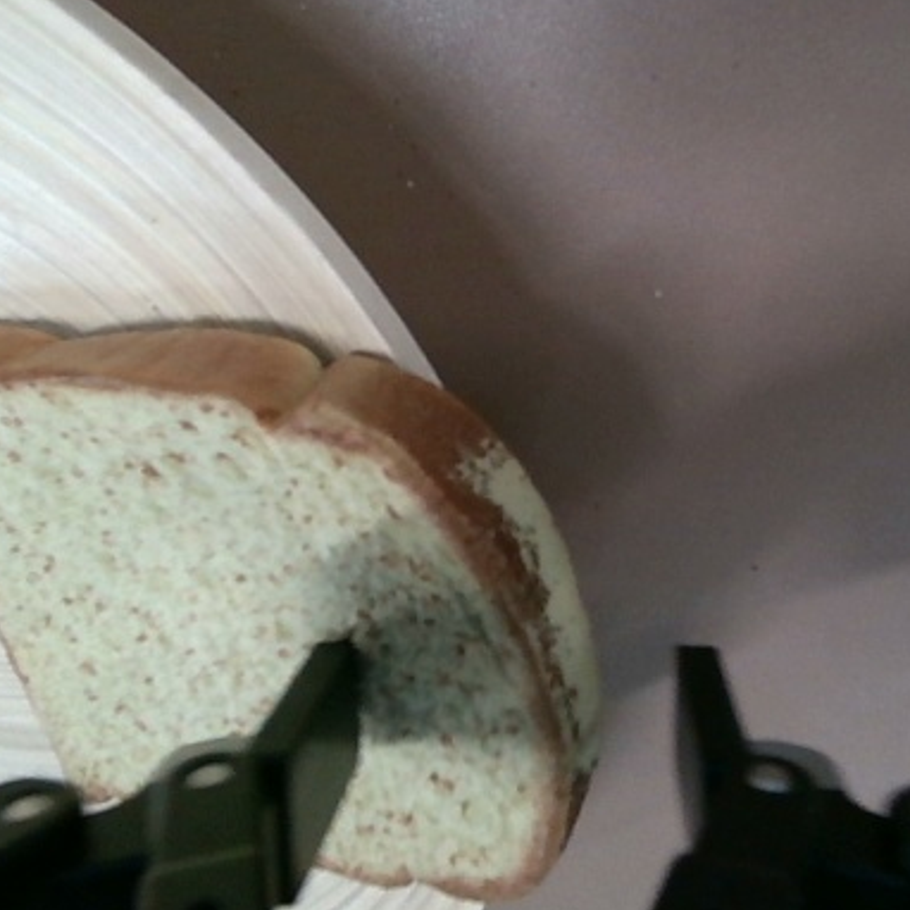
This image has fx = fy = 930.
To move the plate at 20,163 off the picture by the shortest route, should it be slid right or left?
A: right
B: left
B
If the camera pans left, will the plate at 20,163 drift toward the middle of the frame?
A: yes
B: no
A
